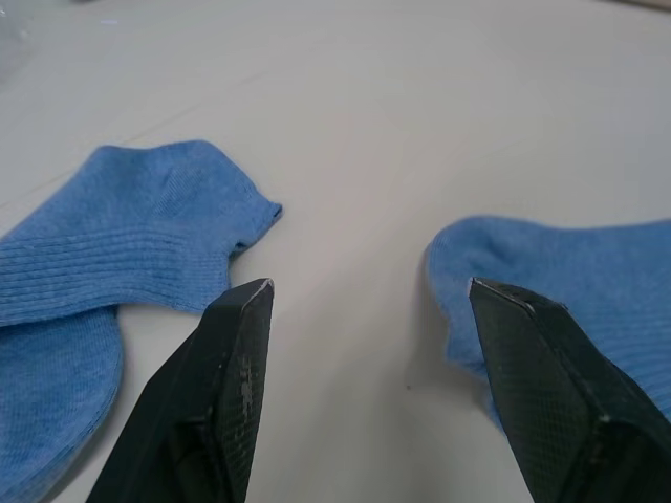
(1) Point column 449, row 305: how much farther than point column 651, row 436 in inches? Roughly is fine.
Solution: 4 in
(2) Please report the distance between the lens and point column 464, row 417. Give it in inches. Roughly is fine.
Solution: 5 in
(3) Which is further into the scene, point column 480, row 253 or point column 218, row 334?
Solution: point column 480, row 253
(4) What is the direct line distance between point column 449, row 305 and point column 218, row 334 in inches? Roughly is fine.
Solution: 4 in
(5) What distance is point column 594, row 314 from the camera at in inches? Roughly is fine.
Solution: 6 in
